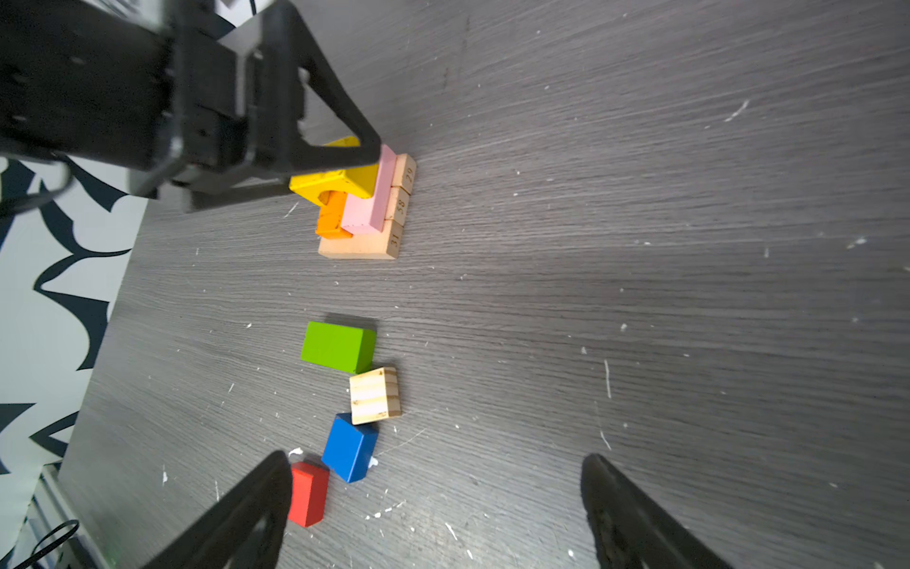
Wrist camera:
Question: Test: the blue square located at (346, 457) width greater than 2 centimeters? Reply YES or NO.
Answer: YES

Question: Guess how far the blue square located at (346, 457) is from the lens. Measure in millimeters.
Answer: The blue square located at (346, 457) sits about 204 millimeters away.

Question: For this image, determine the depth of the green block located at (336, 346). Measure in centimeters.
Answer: 23.2 centimeters from the camera.

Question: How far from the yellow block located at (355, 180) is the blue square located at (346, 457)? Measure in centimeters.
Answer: They're about 16.8 centimeters apart.

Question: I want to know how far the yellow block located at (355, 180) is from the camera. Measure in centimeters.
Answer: 21.3 centimeters, roughly.

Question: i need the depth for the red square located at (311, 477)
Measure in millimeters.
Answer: Roughly 216 millimeters.

